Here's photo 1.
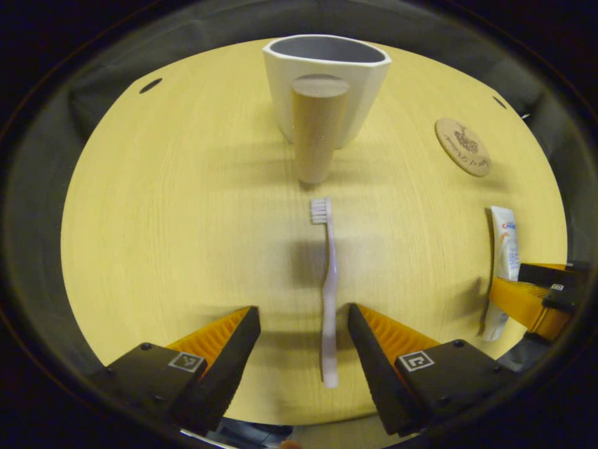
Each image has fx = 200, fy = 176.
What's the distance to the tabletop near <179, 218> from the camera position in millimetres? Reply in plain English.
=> From where the picture was taken, the tabletop near <179, 218> is about 197 millimeters away.
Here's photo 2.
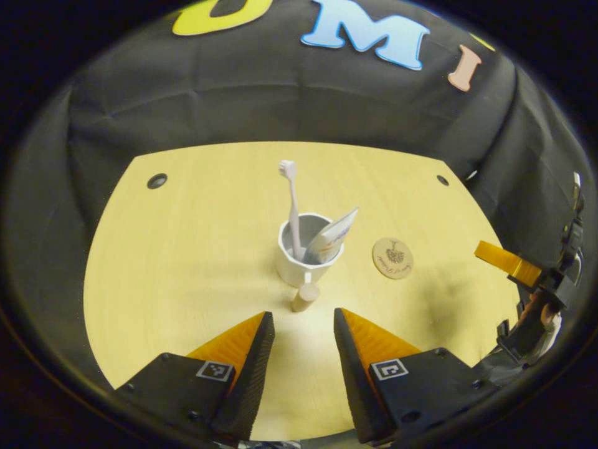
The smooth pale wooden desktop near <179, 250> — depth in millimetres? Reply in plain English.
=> Along the camera's viewing axis, the smooth pale wooden desktop near <179, 250> is 331 millimeters out.
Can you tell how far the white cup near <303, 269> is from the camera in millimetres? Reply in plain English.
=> From the look of it, the white cup near <303, 269> is 235 millimeters from the camera.
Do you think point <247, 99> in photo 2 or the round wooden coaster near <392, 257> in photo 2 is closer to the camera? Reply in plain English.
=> Looking at point <247, 99> in photo 2 and the round wooden coaster near <392, 257> in photo 2, the camera sits closer to the round wooden coaster near <392, 257> in photo 2.
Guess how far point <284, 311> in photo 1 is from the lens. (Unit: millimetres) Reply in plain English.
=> The camera sees point <284, 311> in photo 1 at a depth of 173 millimeters.
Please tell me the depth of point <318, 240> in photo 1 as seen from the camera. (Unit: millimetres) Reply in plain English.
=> The scene depth at point <318, 240> in photo 1 is 186 millimeters.
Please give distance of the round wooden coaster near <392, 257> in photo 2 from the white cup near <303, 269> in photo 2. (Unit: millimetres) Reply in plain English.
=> Measured in 3D, the distance from the round wooden coaster near <392, 257> in photo 2 to the white cup near <303, 269> in photo 2 is 237 millimeters.
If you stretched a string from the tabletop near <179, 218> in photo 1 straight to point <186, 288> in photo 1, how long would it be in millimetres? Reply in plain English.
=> Going straight from the tabletop near <179, 218> in photo 1 to point <186, 288> in photo 1 covers 89 millimeters.
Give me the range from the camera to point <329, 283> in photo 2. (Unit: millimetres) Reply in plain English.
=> Relative to the camera, point <329, 283> in photo 2 sits at a depth of 333 millimeters.
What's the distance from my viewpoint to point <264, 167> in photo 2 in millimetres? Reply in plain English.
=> The distance between the lens and point <264, 167> in photo 2 is 496 millimeters.
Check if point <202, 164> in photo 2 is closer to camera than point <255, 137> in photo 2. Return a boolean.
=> True
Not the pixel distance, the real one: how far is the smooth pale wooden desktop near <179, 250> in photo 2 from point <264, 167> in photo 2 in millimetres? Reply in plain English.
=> The 3D distance between the smooth pale wooden desktop near <179, 250> in photo 2 and point <264, 167> in photo 2 comes to 310 millimeters.
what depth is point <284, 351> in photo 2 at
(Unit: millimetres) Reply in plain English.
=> Measured from the camera, point <284, 351> in photo 2 is 252 millimeters away.
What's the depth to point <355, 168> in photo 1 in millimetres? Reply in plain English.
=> The depth of point <355, 168> in photo 1 is 208 millimeters.
